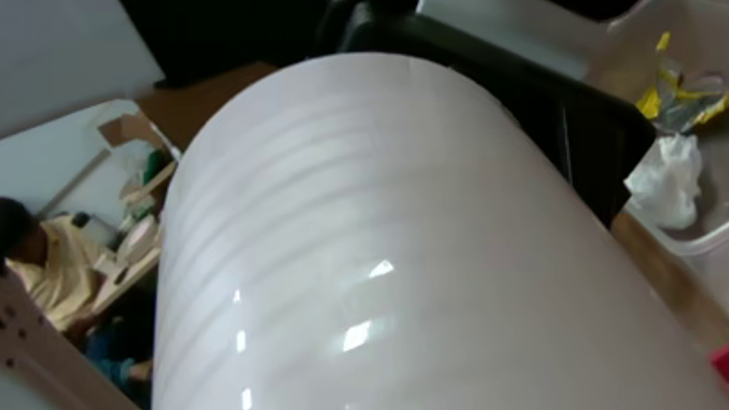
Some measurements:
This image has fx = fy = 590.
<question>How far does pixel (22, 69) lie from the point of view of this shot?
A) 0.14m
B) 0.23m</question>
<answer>B</answer>
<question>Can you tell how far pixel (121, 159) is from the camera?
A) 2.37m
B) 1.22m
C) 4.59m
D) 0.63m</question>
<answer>A</answer>
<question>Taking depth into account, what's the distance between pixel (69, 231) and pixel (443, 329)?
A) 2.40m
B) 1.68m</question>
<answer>A</answer>
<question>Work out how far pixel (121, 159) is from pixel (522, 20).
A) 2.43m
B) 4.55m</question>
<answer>A</answer>
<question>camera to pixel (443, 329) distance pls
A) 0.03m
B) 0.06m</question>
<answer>B</answer>
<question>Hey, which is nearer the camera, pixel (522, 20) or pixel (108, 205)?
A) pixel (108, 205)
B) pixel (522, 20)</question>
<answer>B</answer>
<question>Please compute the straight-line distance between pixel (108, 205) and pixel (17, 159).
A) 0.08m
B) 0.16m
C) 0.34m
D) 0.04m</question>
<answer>C</answer>
